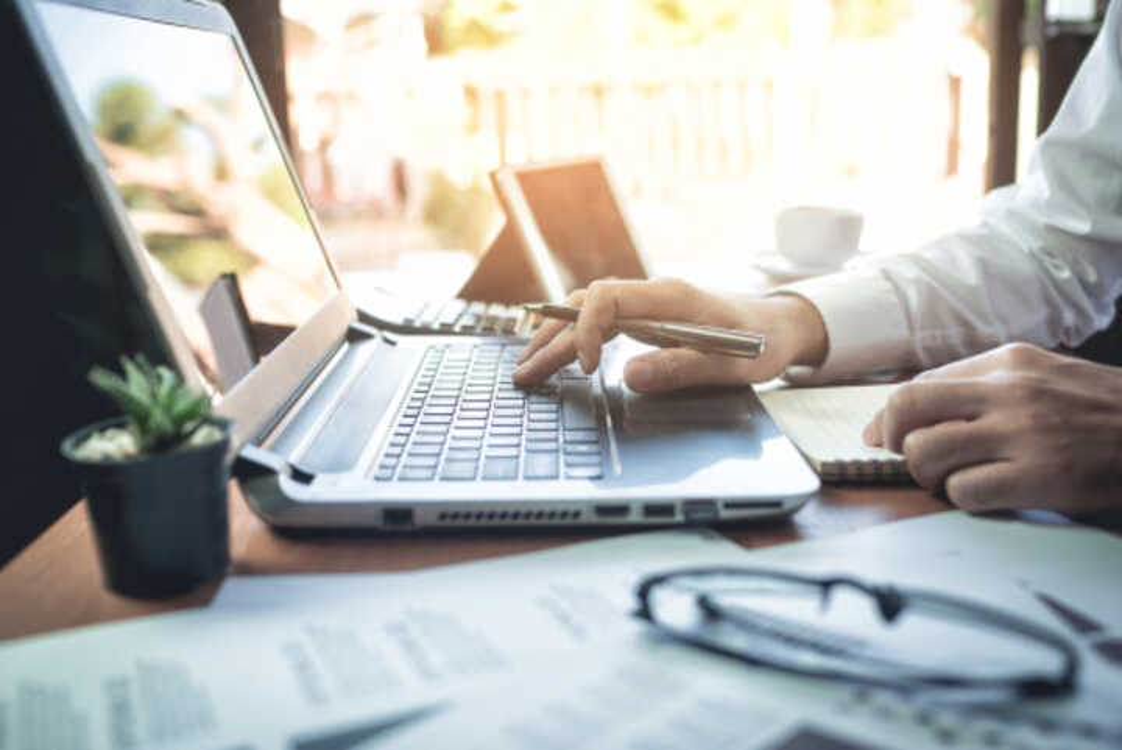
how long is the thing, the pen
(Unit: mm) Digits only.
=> 125
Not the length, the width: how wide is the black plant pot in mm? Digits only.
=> 71
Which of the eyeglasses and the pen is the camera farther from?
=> pen
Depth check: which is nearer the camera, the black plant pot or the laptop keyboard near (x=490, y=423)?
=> black plant pot
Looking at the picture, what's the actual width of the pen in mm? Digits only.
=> 12
